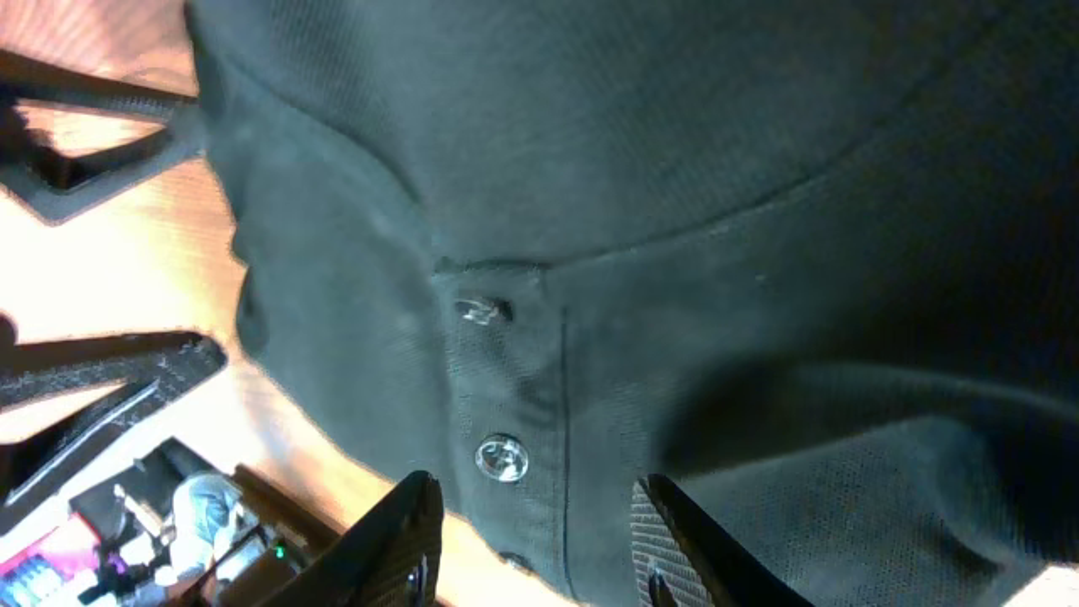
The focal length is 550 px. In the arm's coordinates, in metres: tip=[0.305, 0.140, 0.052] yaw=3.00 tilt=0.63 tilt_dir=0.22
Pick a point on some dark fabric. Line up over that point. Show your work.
Dark fabric: at (747, 188)
Spot straight below the gripper: (603, 413)
Error right in the image ≈ 0.013 m
Error up in the image ≈ 0.047 m
Image right, in the arm's axes = (cos(yaw), sin(yaw)) = (cos(3.00), sin(3.00)) = (-0.990, 0.141)
Image up, in the arm's axes = (-sin(yaw), cos(yaw)) = (-0.141, -0.990)
Move = error right × image right + error up × image up = 0.013 × (-0.990, 0.141) + 0.047 × (-0.141, -0.990) = (-0.019, -0.045) m
New position = tip + move = (0.305, 0.140) + (-0.019, -0.045) = (0.286, 0.095) m
Length of the move = √((-0.019)² + (-0.045)²) = 0.049 m
Lined up already (within 0.02 m)? 0.049 ≥ 0.02, so no
